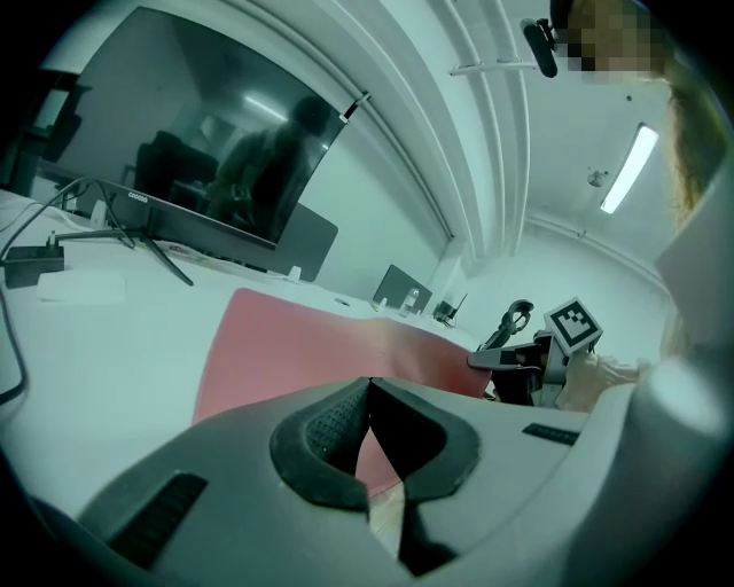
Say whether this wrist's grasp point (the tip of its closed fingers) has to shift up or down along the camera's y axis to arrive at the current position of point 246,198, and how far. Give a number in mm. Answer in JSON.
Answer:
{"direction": "up", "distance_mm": 240}

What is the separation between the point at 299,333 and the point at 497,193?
5.849 feet

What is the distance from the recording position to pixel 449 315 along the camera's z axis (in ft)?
7.12

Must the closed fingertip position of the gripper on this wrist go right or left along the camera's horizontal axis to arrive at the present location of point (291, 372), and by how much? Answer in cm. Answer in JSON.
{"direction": "left", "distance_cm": 10.5}

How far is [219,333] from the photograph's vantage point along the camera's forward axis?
0.18 meters

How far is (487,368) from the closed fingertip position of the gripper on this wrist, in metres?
0.20

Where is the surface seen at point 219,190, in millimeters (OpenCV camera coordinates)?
(-282, -193, 240)

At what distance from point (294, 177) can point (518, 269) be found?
125.49 inches

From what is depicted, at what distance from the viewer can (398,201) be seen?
3.850 feet

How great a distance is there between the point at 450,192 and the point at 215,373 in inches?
66.17

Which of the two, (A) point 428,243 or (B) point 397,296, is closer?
(B) point 397,296

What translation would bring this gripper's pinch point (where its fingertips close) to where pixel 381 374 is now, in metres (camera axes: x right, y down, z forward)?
(0.016, 0.096, 0.185)

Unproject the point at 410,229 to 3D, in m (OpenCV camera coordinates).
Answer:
(0.354, -0.527, 1.395)

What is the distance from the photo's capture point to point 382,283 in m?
0.96

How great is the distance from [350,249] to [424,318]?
93.1cm

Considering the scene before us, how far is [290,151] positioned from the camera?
0.935 ft

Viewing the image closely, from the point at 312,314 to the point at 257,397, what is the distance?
0.914 ft

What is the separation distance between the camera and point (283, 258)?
53.5cm

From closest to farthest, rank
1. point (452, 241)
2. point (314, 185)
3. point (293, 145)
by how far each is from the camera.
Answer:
point (293, 145), point (314, 185), point (452, 241)

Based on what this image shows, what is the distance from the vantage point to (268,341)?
0.752 feet

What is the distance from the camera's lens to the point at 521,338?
2.06 metres

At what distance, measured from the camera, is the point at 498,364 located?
0.19 metres

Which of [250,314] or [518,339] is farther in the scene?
[518,339]

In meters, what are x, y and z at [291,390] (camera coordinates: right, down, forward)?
(-0.085, 0.110, 0.170)

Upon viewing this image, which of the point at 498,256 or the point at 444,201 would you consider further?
the point at 498,256

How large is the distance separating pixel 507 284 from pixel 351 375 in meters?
3.01

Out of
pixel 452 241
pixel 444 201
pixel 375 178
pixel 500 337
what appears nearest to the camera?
pixel 500 337
